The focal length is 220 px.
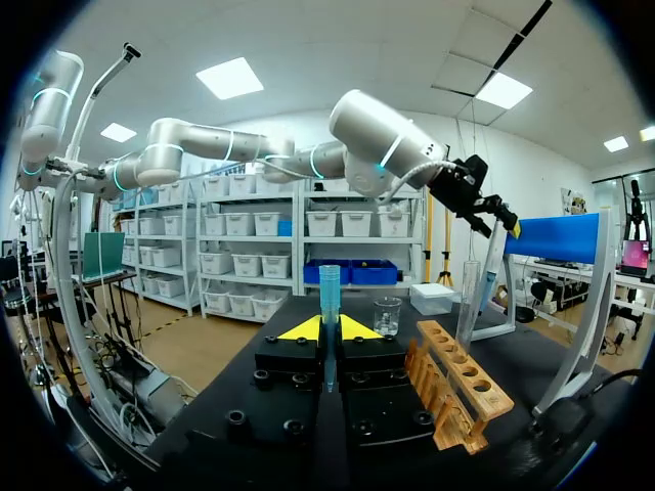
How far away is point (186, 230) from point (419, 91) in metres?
3.231

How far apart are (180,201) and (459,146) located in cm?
358.2

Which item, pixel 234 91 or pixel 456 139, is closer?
pixel 234 91

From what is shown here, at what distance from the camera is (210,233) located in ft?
6.999

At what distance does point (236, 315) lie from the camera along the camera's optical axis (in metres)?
2.041

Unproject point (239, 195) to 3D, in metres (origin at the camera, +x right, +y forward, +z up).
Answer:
(-0.954, 2.069, 0.459)

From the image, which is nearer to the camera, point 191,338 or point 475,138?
point 191,338

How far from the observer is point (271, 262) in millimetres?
2072

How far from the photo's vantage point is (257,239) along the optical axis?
201.2cm

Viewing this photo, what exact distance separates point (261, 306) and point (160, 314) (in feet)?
4.826

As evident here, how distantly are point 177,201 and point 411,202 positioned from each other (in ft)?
8.895

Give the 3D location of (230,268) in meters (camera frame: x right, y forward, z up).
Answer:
(-1.171, 2.294, -0.329)

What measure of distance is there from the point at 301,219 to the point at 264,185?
0.547 metres

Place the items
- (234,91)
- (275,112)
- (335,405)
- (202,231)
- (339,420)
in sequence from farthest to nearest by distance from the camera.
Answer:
(275,112) → (202,231) → (234,91) → (335,405) → (339,420)

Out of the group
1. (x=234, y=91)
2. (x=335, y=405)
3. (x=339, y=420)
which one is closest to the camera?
(x=339, y=420)

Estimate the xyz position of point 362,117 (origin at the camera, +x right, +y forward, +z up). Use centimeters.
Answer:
(4.5, 27.6, 17.9)

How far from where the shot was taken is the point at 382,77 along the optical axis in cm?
175.9

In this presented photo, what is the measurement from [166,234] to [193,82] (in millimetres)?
1854

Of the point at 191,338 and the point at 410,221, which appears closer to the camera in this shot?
the point at 191,338

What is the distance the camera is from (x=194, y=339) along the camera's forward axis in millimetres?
1588

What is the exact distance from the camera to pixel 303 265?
6.528 ft

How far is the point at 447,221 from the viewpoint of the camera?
196.8 centimetres

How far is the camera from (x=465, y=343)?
0.627 ft
